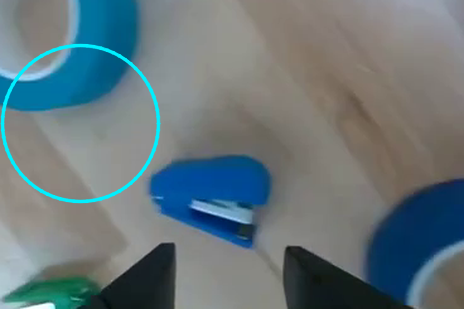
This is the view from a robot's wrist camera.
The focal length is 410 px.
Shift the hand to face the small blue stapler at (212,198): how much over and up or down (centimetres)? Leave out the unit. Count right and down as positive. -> -0.4, -0.6
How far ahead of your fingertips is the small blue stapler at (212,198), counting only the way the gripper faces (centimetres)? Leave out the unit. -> 3.1
